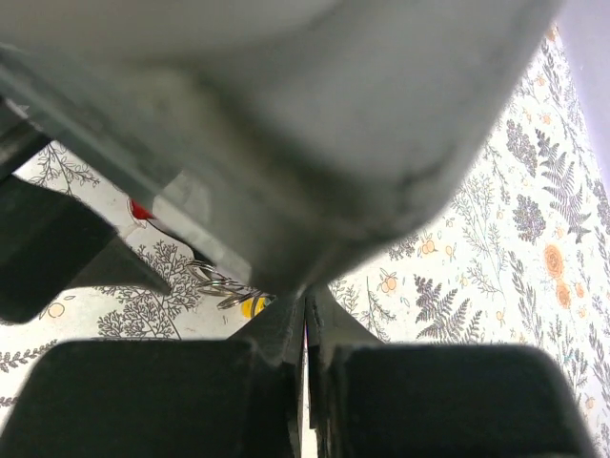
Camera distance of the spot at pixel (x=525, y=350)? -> 3.4 cm
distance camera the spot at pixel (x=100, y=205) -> 21.5 cm
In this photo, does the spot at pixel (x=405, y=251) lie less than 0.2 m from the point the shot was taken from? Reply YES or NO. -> NO
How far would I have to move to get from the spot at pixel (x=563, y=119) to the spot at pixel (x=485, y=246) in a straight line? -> 27.9 cm
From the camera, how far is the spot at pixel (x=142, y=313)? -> 21.5 cm
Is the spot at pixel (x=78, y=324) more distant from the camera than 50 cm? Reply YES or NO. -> NO
